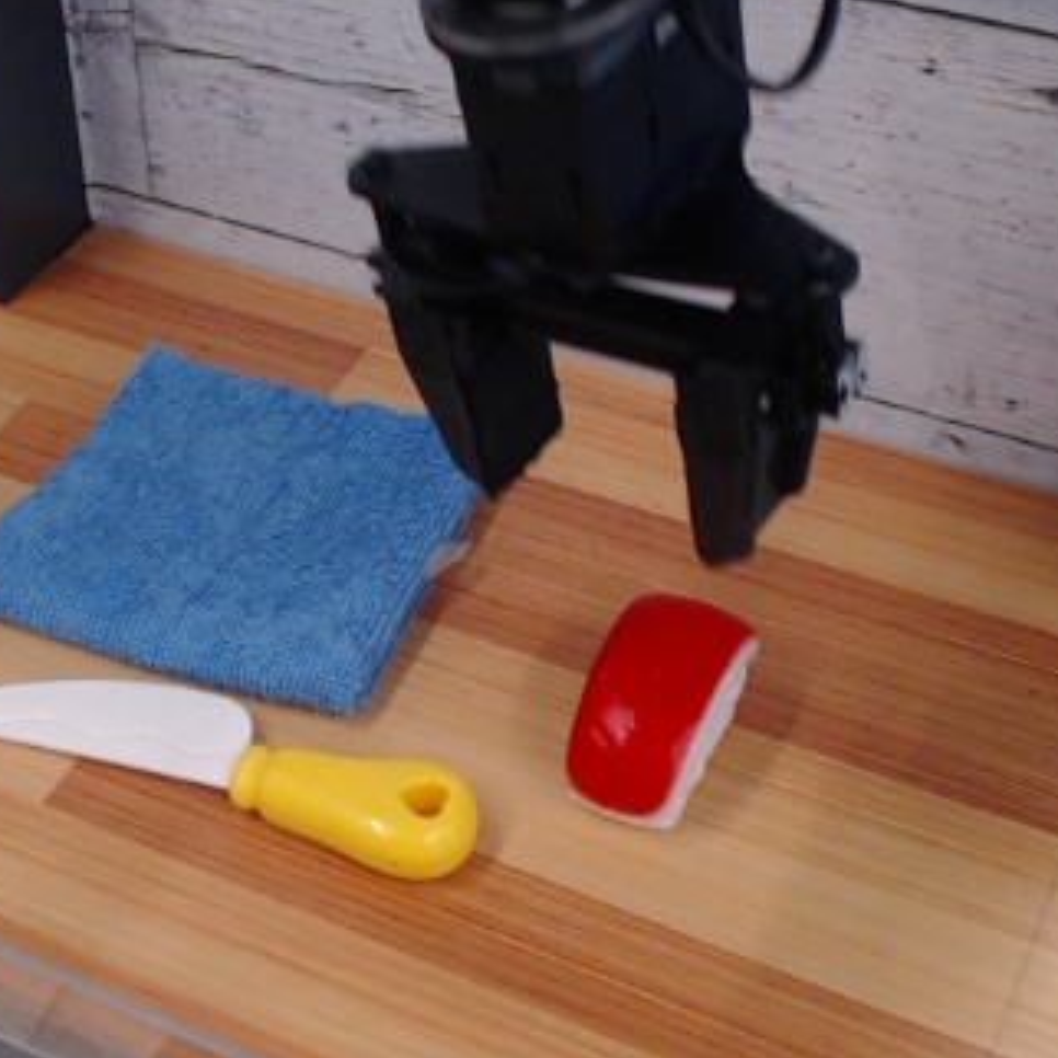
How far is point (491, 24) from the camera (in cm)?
31.1
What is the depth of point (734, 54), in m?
0.346
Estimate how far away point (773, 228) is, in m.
0.334
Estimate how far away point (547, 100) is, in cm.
32.1
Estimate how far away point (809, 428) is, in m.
0.365
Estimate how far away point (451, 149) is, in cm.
37.4
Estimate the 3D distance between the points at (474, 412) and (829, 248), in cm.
8.6
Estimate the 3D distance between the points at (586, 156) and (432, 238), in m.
0.056
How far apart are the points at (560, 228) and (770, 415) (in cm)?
4.8
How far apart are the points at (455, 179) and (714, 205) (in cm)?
5.1
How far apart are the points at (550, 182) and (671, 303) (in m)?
0.037
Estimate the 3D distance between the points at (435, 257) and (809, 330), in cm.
7.7
